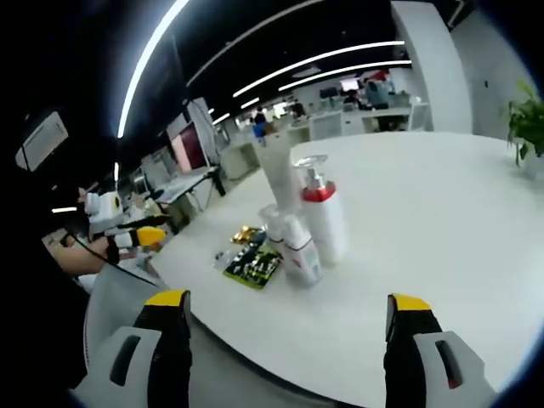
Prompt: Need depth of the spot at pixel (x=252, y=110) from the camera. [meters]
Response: 4.688 meters

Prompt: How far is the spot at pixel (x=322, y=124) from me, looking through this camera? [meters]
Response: 1.724 meters

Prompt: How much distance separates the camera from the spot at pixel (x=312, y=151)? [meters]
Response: 0.915 meters

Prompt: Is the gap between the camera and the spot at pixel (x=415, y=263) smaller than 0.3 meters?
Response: Yes

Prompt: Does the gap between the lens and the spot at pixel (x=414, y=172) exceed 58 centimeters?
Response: No

